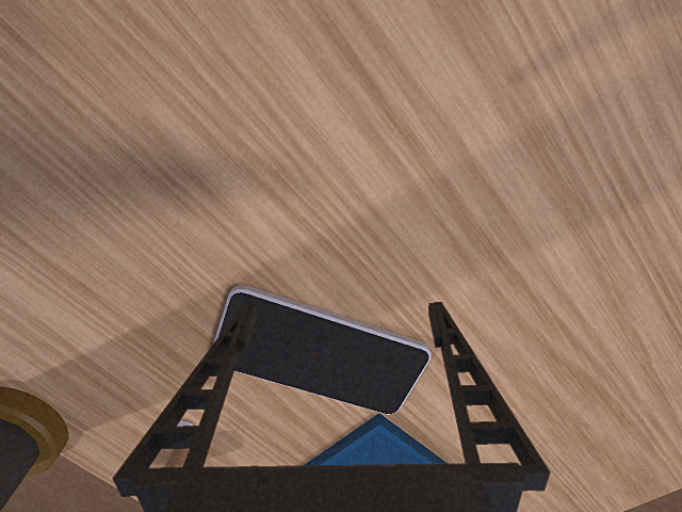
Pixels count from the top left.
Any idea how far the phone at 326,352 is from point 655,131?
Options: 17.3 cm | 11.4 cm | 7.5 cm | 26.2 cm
26.2 cm
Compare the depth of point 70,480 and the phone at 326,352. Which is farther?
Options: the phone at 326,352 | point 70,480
point 70,480
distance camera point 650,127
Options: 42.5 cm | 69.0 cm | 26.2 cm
26.2 cm
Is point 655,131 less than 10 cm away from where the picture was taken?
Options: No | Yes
No
